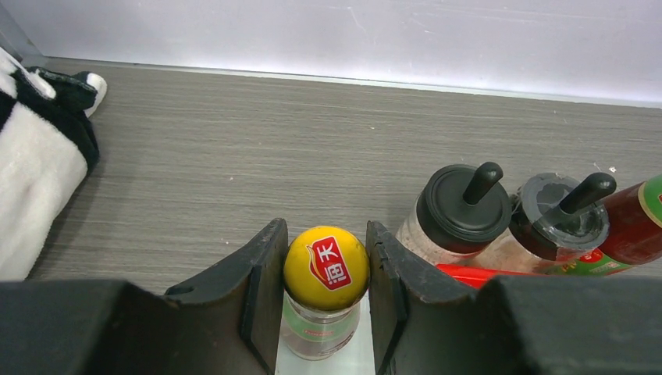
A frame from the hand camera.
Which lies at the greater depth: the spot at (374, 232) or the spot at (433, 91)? The spot at (433, 91)
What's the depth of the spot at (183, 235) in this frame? 33 centimetres
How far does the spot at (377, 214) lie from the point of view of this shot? 35 centimetres
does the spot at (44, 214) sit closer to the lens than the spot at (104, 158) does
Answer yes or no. Yes
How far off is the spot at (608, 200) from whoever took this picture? 25 centimetres
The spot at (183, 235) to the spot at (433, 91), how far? 35 centimetres
